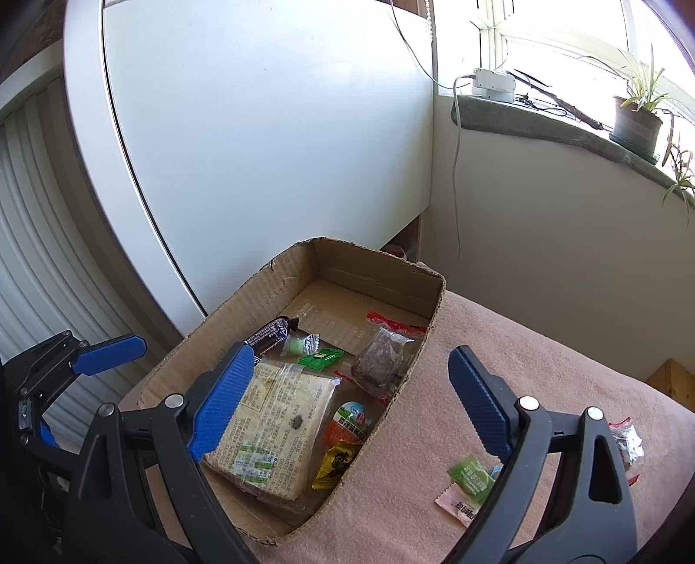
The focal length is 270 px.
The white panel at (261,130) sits 266 mm from the camera.
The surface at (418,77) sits 447 mm from the camera.
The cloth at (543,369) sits 207 mm from the camera.
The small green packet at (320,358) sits 227 mm from the camera.
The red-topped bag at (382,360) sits 202 mm from the camera.
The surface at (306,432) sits 163 mm from the camera.
